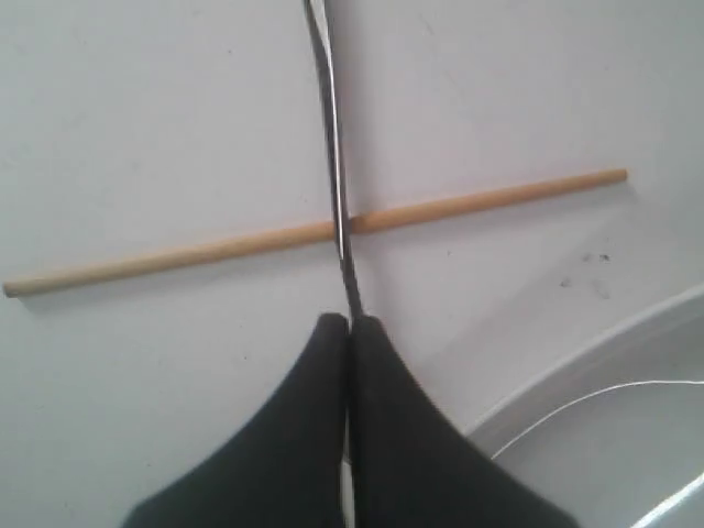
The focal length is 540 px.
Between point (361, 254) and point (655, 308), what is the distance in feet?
0.398

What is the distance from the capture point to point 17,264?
0.211 metres

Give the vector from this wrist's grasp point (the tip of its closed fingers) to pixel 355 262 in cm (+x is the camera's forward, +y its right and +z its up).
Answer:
(9.6, 0.3, 2.3)

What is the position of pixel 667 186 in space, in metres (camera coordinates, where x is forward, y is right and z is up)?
(0.218, 0.126, 0.022)

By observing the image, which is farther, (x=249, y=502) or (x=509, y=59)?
(x=509, y=59)

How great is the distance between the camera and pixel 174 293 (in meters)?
0.215

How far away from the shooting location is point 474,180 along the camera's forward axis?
215 mm

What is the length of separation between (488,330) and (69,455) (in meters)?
0.175

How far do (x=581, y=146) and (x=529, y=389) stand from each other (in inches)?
3.93

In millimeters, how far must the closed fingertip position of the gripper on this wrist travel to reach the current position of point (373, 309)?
98

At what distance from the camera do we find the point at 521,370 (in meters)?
0.222

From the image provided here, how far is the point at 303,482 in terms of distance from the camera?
0.076 m

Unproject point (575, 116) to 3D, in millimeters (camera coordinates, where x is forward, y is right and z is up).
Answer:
(214, 88, 49)

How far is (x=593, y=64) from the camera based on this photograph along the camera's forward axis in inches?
8.36

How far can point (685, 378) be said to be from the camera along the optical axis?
0.736ft

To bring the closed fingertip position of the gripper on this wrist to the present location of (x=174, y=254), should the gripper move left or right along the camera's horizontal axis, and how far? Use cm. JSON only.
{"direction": "left", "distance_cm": 6.9}

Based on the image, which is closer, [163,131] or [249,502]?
[249,502]

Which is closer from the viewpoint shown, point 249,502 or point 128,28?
point 249,502

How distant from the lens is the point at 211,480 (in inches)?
2.77

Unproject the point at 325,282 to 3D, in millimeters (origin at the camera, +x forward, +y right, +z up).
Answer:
(216, -10, -17)

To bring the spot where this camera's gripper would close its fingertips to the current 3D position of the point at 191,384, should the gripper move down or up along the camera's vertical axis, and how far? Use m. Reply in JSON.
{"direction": "down", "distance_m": 0.026}

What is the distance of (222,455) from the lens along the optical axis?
0.254ft

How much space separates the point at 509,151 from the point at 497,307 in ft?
0.205

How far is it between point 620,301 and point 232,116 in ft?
0.562

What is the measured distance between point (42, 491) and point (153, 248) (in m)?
0.108
